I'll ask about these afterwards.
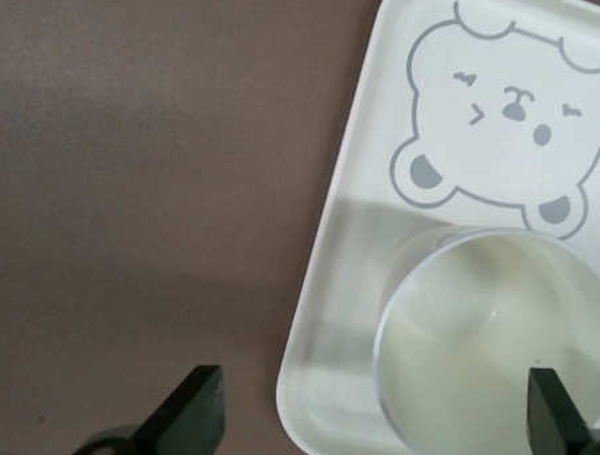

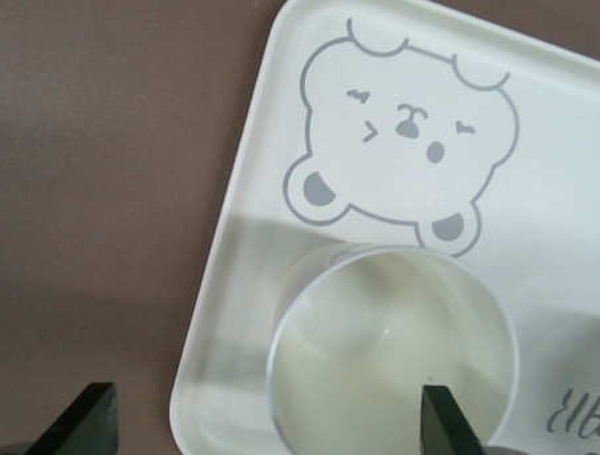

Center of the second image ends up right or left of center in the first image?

right

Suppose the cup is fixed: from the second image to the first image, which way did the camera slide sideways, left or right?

left

